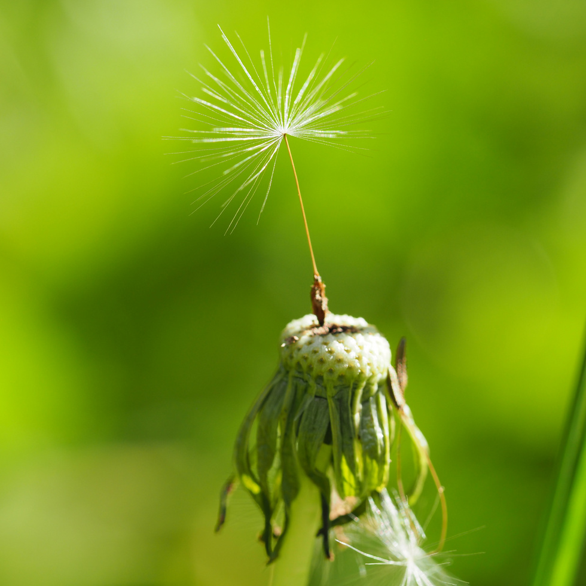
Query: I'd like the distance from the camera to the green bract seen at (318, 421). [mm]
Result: Roughly 52 mm from the viewpoint.
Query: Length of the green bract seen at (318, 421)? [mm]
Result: Looks like 14 mm.
